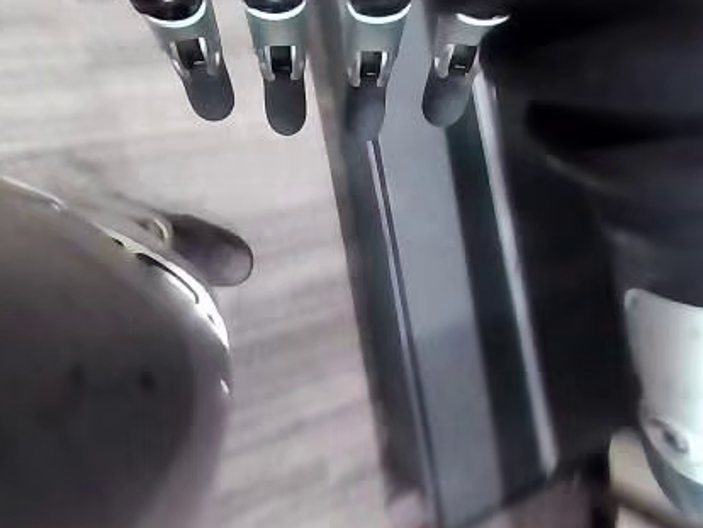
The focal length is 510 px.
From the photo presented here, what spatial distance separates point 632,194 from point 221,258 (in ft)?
1.761

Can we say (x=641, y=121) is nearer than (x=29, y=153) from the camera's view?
Yes

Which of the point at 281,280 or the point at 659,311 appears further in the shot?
the point at 281,280

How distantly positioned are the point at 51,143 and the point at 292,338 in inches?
13.59

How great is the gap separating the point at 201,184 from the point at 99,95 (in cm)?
13.6

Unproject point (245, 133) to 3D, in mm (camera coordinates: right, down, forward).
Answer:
(-124, -153, 595)

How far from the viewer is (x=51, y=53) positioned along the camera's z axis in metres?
0.513

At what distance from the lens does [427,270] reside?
0.579 m

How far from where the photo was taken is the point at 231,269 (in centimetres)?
58.3

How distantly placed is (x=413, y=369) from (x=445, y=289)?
3.97 inches

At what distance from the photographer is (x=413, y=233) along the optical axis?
0.566m

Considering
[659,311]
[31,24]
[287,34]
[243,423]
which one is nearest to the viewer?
[659,311]

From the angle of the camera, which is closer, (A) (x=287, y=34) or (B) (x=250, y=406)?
(A) (x=287, y=34)

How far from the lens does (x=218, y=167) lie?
23.15 inches

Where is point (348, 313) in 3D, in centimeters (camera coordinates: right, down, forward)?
(-0.3, 6.4, 67.4)

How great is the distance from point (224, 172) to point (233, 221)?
0.058m

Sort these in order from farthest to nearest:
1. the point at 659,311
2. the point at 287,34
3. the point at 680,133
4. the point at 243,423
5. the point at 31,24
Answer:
the point at 243,423, the point at 31,24, the point at 287,34, the point at 659,311, the point at 680,133

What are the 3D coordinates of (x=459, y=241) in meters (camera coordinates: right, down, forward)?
(0.124, -0.026, 0.591)

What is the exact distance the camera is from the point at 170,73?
21.87 inches

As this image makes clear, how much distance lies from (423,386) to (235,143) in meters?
0.356

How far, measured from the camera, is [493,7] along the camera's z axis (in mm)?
65

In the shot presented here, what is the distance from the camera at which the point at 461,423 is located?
617 mm

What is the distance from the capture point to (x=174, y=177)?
57.1 cm
